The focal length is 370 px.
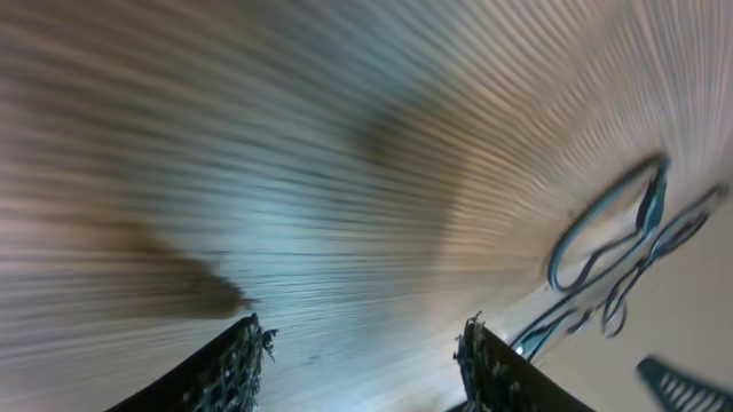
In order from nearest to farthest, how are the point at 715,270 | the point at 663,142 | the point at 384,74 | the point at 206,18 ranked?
the point at 206,18
the point at 384,74
the point at 663,142
the point at 715,270

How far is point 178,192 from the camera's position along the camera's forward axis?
6.4 cm

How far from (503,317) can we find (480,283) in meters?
0.12

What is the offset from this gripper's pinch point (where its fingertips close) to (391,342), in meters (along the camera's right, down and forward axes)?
(0.013, 0.034, 0.089)

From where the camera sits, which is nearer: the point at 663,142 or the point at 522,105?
the point at 522,105

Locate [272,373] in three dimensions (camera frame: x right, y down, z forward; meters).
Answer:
(-0.035, 0.060, 0.134)

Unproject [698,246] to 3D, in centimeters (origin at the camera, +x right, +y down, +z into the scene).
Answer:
(70.7, 8.4, 78.5)

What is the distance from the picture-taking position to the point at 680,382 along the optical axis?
0.28 m

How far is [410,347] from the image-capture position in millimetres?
209

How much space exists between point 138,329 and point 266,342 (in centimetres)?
4.3

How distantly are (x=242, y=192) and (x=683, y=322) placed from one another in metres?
1.02

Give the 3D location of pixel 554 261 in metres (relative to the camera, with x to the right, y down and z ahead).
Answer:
(0.131, 0.038, 0.258)

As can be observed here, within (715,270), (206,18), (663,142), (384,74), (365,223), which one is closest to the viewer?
(206,18)

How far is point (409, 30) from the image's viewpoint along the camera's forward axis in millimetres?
67

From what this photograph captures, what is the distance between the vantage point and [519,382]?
0.06 metres

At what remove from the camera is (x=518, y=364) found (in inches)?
2.75

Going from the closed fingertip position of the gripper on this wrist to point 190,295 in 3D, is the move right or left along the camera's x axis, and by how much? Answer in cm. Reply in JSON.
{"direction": "left", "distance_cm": 3.9}

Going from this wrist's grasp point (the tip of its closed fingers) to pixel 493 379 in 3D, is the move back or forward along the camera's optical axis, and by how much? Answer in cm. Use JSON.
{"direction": "back", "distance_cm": 2.1}

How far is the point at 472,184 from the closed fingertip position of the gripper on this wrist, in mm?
59

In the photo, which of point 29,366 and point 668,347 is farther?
point 668,347

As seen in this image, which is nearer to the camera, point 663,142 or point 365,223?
point 365,223

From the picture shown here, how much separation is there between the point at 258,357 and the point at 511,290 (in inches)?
7.75

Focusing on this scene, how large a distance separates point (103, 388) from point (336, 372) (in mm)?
100

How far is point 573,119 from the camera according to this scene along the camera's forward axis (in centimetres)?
12.7

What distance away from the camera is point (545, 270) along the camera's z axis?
0.26 meters

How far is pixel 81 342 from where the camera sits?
2.97 inches

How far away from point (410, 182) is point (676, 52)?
0.12 m
